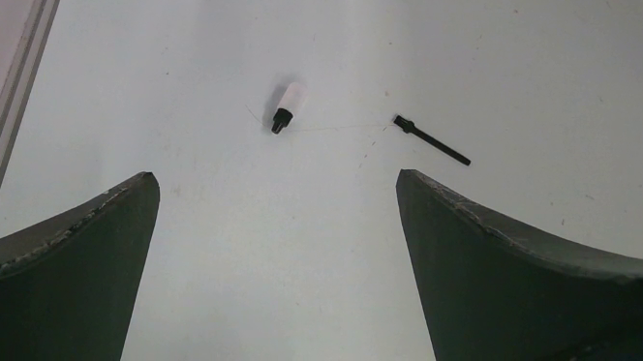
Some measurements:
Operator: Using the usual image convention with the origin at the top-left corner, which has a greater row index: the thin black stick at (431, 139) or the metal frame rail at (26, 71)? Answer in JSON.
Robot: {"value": "the thin black stick"}
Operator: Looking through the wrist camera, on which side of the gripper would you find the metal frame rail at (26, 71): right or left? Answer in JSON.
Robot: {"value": "left"}
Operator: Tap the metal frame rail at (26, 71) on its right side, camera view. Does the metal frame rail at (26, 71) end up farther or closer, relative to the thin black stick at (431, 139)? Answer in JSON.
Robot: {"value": "farther"}
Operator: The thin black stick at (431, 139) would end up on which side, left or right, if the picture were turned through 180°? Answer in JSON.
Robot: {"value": "left"}
